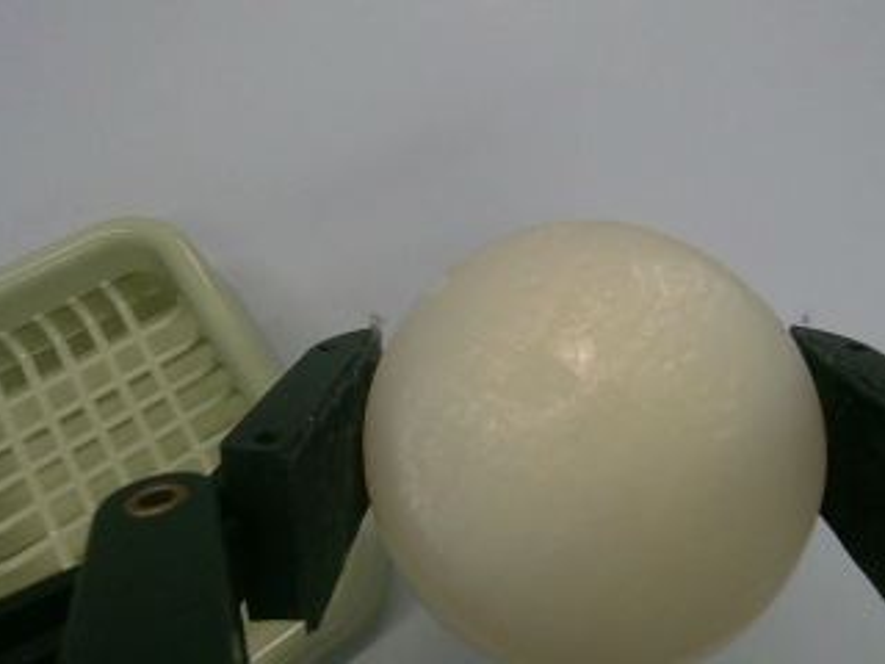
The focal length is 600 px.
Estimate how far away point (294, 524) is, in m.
0.07
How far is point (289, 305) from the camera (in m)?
0.19
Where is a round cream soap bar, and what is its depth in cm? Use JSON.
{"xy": [595, 435], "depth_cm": 7.2}
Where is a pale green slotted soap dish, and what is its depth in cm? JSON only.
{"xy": [106, 366], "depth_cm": 15.8}
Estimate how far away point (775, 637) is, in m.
0.15
